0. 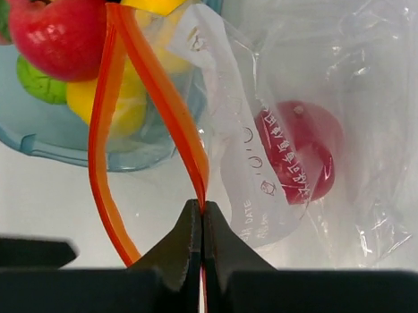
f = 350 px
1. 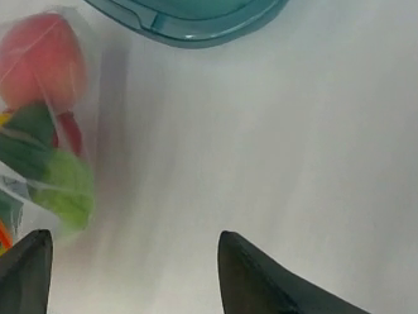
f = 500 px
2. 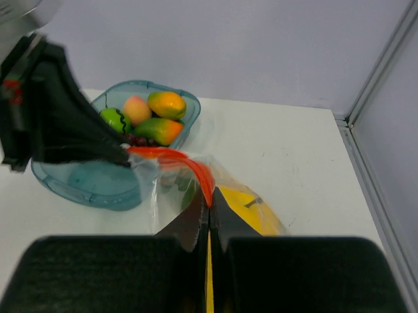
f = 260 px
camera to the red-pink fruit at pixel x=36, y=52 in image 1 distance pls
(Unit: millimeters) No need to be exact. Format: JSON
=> {"result_mm": 347}
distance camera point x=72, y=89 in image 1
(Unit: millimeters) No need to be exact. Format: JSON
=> {"result_mm": 366}
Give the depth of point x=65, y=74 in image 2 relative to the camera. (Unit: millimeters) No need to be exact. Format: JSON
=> {"result_mm": 209}
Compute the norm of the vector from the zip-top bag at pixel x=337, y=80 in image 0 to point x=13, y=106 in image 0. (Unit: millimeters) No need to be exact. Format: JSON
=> {"result_mm": 310}
